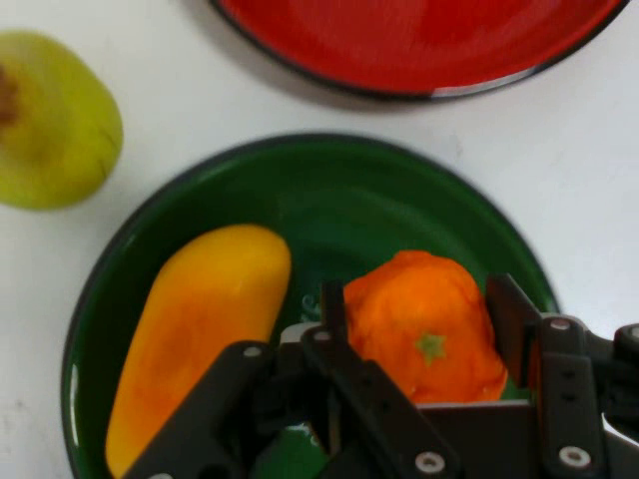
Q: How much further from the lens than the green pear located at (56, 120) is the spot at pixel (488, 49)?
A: approx. 5.8 centimeters
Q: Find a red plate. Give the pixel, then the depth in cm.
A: (418, 40), 29.9 centimeters
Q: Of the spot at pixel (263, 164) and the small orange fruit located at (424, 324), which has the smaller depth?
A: the small orange fruit located at (424, 324)
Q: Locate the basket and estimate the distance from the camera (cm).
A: I don't see the basket anywhere in the frame.
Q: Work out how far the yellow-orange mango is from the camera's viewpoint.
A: approx. 24.6 centimeters
